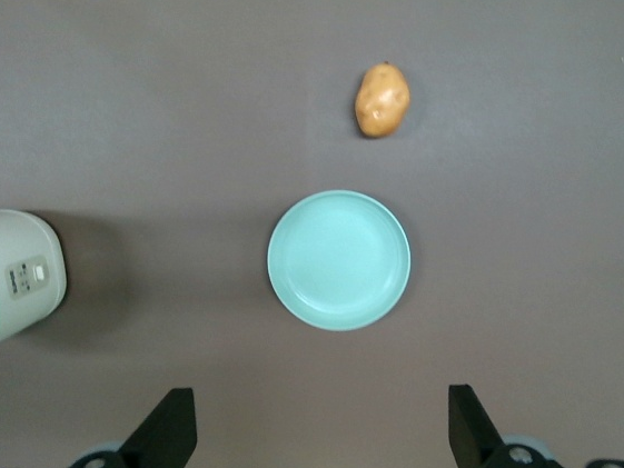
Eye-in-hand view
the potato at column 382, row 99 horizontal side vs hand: Right
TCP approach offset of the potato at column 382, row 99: 40.0 centimetres
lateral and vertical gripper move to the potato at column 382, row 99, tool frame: 4.3 centimetres right, 17.1 centimetres up
